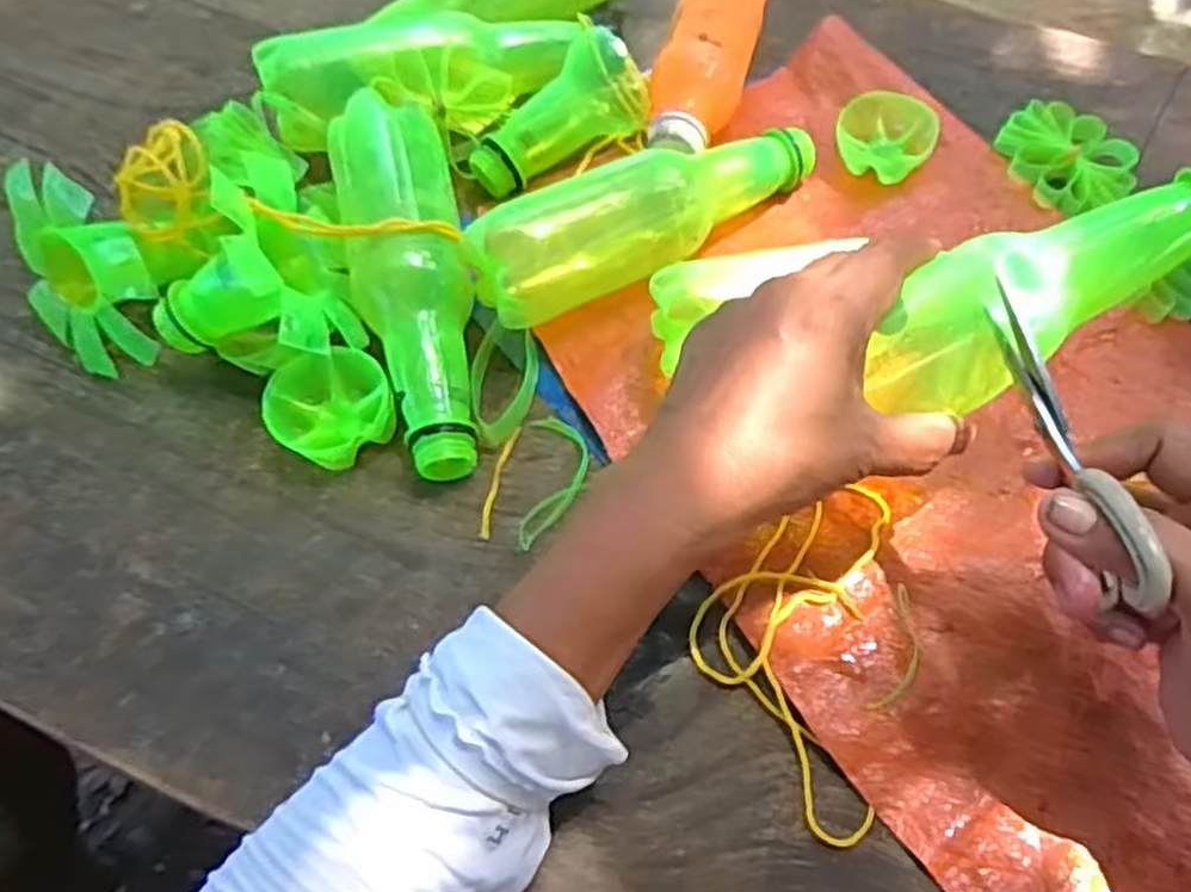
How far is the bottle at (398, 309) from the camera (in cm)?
42.7
